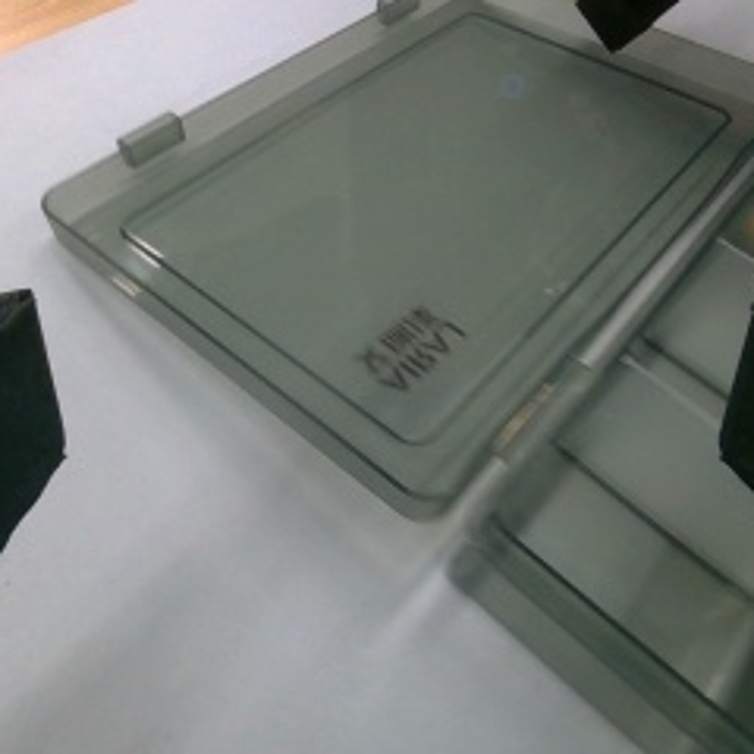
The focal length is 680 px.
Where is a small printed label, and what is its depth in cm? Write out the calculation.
Pixel: (409, 353)
Opposite edges: (392, 328), (434, 370)
Apparent span = sqrt((434 - 392)**2 + (370 - 328)**2) = 59 px
Physical span ~ 1.7 cm
Distance from the camera = focal length * physical span / apparent span = 680 * 1.7 / 59 = 19.6 cm
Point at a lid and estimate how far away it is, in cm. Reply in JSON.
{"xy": [387, 227], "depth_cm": 20.6}
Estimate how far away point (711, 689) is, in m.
0.148
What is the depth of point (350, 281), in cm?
19.5
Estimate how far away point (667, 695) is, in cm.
11.1
